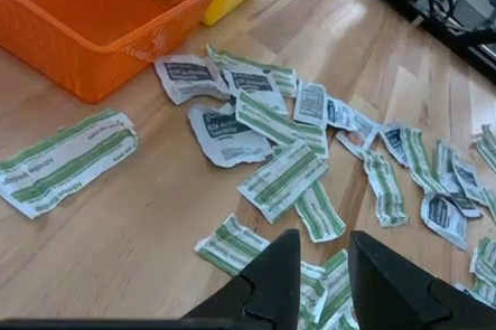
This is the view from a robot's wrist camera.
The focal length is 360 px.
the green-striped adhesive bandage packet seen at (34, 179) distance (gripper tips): 17.1 centimetres
